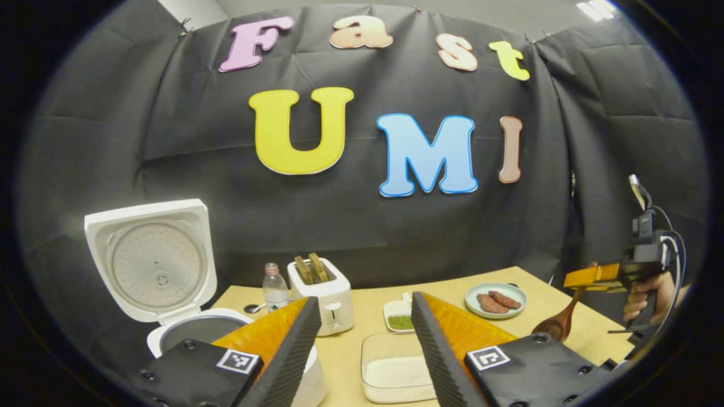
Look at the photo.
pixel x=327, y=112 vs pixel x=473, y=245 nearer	pixel x=327, y=112
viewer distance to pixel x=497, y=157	79 cm
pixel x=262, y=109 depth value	68 cm
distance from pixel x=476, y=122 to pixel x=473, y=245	55 cm
